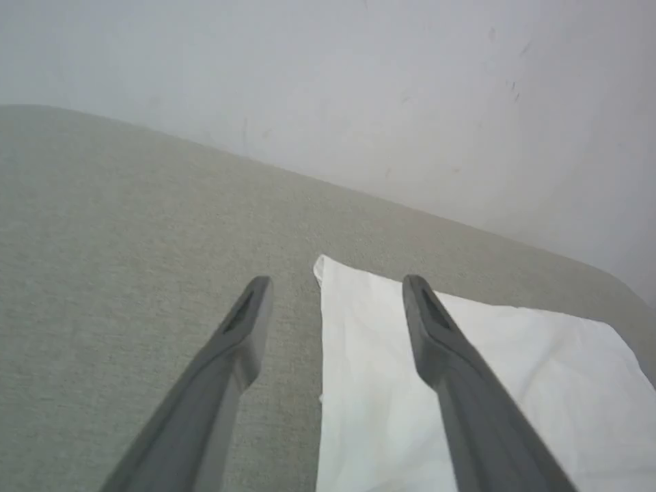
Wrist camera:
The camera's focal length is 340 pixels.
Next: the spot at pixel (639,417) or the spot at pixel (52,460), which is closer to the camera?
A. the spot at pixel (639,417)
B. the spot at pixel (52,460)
B
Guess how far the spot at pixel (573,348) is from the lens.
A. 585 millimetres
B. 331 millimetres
B
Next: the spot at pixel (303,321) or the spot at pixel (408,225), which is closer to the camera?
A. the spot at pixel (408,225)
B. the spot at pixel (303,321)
B
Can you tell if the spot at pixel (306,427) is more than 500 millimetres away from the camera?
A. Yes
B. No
B
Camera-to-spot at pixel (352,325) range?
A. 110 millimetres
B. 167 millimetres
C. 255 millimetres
C
